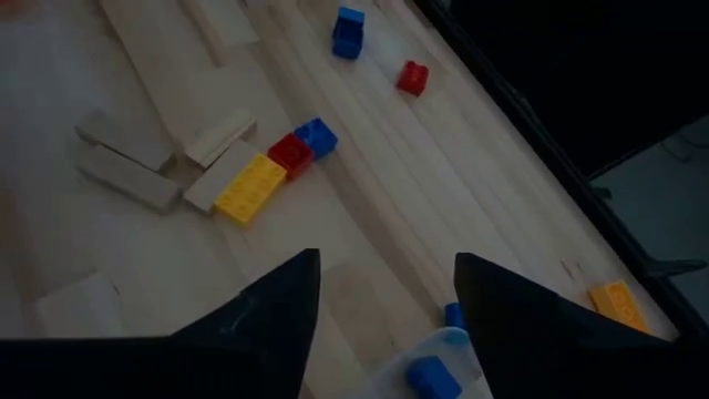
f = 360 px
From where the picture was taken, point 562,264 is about 15.9 inches away.
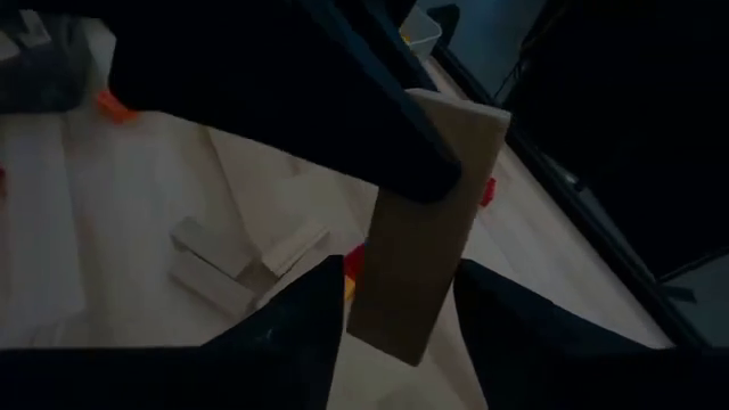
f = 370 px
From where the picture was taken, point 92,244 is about 12.8 inches away.
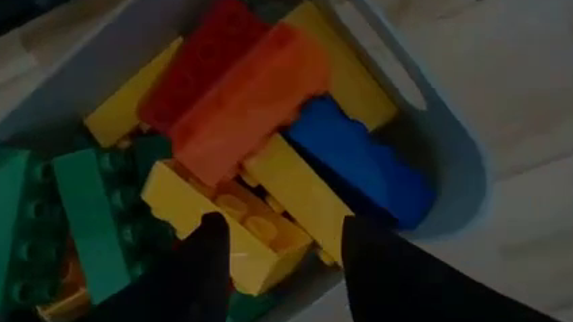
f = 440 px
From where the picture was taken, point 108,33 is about 6.3 inches away.
